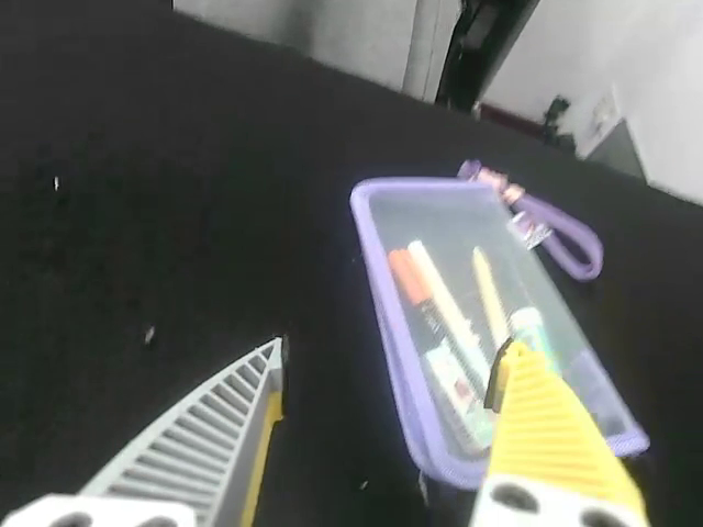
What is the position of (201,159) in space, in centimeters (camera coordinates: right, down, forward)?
(-9.6, -7.0, 35.5)

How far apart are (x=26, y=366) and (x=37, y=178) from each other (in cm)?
12.8

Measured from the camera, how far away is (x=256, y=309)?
0.969 ft

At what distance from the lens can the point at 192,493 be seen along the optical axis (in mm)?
82

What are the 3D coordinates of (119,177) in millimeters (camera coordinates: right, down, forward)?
(-143, -53, 328)

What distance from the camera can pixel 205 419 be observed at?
0.098m

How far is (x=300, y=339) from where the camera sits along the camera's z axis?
0.291m

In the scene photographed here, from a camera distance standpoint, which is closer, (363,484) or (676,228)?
(363,484)

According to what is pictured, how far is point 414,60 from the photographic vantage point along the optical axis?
0.553m

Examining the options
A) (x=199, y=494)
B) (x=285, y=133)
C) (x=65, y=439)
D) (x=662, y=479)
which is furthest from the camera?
(x=285, y=133)

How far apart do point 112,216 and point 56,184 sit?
0.042 metres

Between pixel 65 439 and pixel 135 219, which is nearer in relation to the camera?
pixel 65 439

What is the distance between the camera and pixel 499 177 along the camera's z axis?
42.7 centimetres

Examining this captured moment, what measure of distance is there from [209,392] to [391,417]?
7.54 inches

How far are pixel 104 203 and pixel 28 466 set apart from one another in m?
0.156

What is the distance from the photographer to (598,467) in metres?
0.083

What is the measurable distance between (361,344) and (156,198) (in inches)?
6.38

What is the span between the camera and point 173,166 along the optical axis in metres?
0.345

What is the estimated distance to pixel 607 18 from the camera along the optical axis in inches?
41.27

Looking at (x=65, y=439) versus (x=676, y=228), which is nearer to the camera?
(x=65, y=439)

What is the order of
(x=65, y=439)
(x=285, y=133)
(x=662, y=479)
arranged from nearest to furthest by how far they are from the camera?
1. (x=65, y=439)
2. (x=662, y=479)
3. (x=285, y=133)

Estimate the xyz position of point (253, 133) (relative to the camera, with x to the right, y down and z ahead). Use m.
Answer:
(-0.065, -0.096, 0.386)

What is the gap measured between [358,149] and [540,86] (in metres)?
0.957
